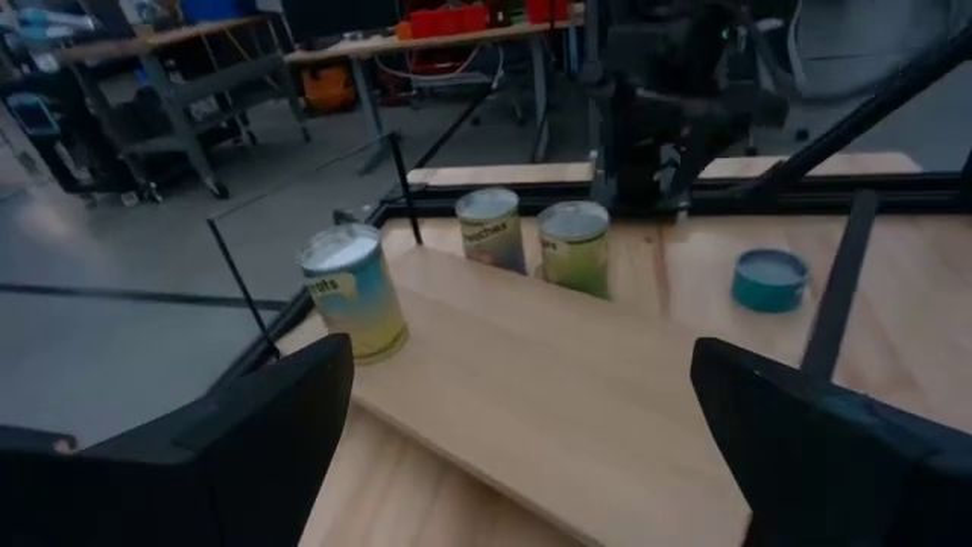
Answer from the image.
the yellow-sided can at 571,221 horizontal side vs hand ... Right
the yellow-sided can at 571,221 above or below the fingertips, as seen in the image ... Above
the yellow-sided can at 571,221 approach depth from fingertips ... 35.6 cm
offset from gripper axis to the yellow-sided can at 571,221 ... Right: 6.5 cm, down: 5.1 cm
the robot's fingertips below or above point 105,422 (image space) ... Above
